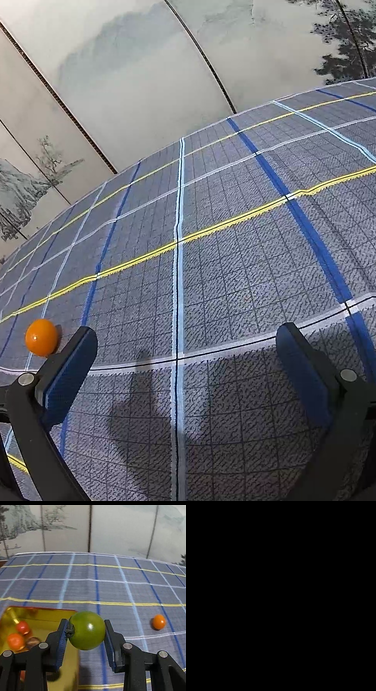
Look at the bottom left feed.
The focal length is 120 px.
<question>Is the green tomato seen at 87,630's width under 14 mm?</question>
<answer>no</answer>
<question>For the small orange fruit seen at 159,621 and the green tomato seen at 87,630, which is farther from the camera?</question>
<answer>the small orange fruit</answer>
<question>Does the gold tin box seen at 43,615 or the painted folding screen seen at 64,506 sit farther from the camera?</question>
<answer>the painted folding screen</answer>
